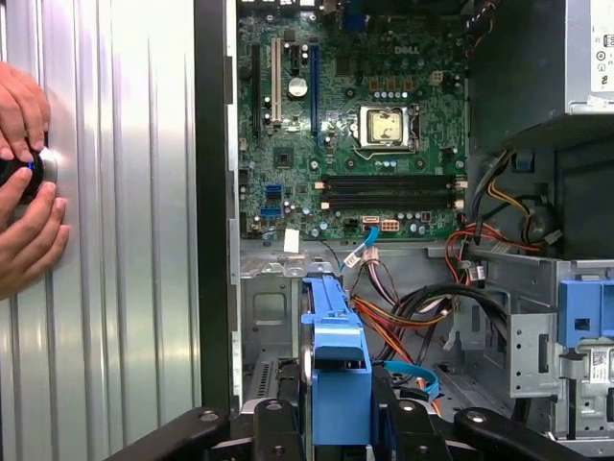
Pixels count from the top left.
* **point (81, 198) z-depth:** 41 cm
* **point (555, 297) distance to camera:** 27 cm
* **Euclidean distance point (335, 396) to point (81, 198):** 40 cm
* **point (413, 97) to point (555, 297) dist:** 24 cm
* **point (413, 97) z-depth:** 40 cm
* **measured depth of point (366, 327):** 42 cm
